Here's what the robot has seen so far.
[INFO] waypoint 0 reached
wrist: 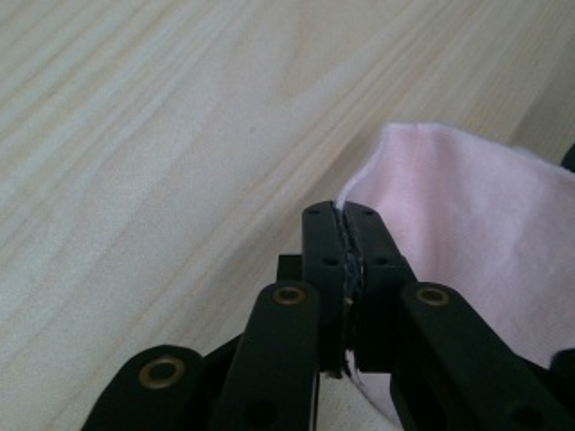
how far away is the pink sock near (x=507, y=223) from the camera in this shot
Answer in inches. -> 3.6
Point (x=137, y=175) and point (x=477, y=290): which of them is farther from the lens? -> point (x=137, y=175)
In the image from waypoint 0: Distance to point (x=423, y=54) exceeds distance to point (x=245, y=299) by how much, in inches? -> 1.1
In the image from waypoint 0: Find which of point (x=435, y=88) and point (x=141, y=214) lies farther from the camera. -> point (x=435, y=88)
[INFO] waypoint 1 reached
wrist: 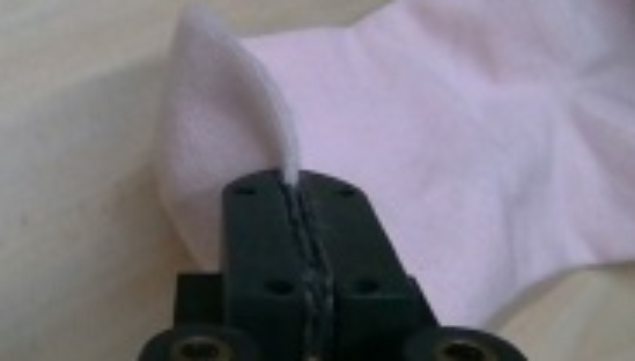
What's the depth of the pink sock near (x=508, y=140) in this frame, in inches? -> 7.5
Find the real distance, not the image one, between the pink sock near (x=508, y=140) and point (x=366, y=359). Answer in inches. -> 4.8
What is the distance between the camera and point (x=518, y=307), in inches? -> 7.0
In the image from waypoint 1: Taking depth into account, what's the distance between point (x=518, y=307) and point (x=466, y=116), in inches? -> 1.8
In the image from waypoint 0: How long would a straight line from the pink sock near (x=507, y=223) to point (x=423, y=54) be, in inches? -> 3.2
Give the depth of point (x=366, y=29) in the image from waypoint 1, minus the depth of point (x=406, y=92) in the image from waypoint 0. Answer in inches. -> 2.3
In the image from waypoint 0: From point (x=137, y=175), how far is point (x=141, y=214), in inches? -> 0.5
